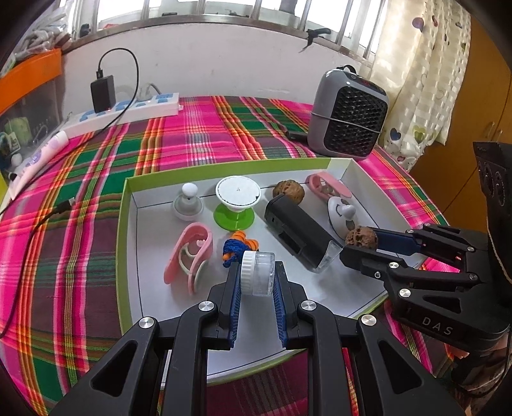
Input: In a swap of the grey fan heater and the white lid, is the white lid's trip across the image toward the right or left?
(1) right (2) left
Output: 1
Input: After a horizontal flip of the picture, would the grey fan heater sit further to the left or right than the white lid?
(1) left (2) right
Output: 1
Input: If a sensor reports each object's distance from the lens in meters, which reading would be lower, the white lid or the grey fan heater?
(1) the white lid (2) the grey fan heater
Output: 1
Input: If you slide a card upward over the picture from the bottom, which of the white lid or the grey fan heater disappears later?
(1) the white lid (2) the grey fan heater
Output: 2
